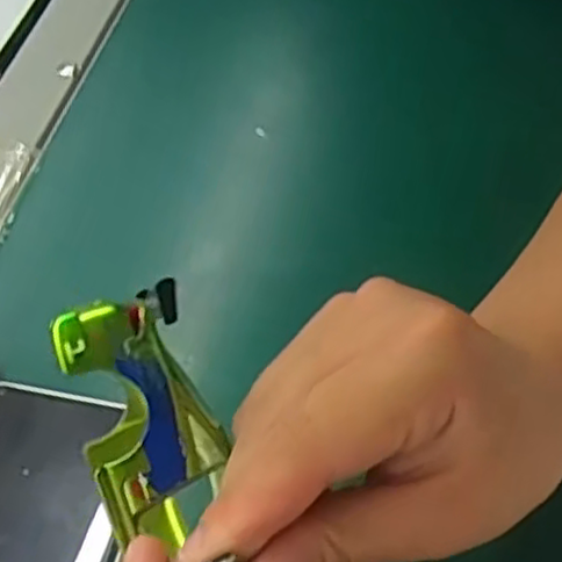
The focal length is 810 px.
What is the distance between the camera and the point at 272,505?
175 millimetres

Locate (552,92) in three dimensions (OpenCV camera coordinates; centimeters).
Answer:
(21.8, -15.1, 64.9)

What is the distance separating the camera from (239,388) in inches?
13.55

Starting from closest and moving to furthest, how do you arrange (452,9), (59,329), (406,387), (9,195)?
(406,387)
(59,329)
(9,195)
(452,9)

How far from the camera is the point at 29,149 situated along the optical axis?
1.389 feet

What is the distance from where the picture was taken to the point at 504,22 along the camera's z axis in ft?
1.963

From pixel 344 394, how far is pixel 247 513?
0.033 m

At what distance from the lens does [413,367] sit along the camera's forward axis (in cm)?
17.8

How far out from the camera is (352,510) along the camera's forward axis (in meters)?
0.188

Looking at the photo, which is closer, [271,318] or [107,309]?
[107,309]

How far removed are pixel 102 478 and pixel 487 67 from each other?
53.6 centimetres

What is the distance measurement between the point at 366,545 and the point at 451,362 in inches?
1.89

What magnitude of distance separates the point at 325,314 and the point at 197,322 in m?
0.143

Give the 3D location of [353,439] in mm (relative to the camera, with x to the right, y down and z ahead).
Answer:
(16, 35, 175)

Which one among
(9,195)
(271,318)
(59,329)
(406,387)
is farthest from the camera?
(9,195)

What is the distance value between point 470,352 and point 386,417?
0.083ft

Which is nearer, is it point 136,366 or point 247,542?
point 247,542

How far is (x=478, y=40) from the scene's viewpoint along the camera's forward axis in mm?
621

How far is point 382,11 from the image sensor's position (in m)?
0.617

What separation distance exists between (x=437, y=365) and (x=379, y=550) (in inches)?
1.89

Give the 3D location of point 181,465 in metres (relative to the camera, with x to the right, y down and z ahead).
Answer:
(-0.024, 0.045, 0.200)

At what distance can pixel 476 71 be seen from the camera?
25.51 inches

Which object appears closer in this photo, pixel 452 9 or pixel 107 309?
pixel 107 309
